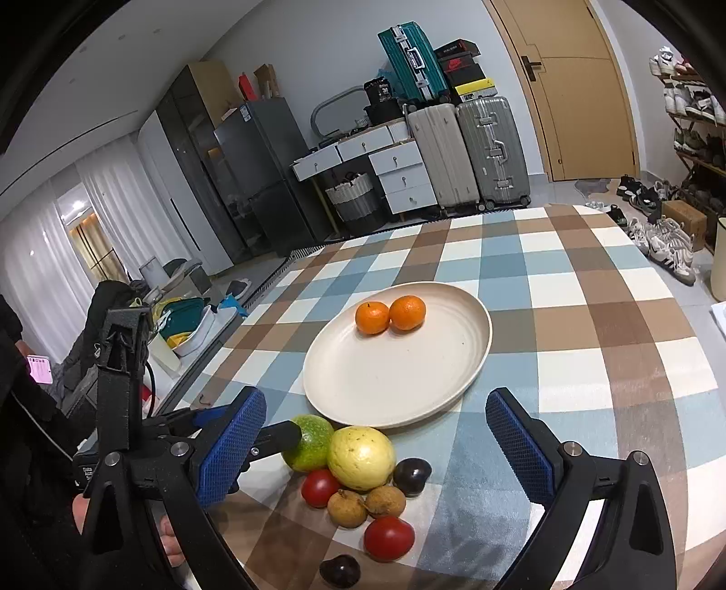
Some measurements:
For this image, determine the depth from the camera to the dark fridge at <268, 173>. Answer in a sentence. The dark fridge at <268, 173> is at a depth of 214.6 cm.
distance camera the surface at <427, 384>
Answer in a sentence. The estimated depth of the surface at <427, 384> from the camera is 25.8 cm.
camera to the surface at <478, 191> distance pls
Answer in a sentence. The distance from the camera to the surface at <478, 191> is 177.9 cm.
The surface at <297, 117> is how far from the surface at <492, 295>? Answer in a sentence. Going straight from the surface at <492, 295> to the surface at <297, 117> covers 281.0 cm.
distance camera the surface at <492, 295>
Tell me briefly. The depth of the surface at <492, 295> is 33.1 cm.
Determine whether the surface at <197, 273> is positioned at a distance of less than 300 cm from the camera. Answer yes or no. Yes.
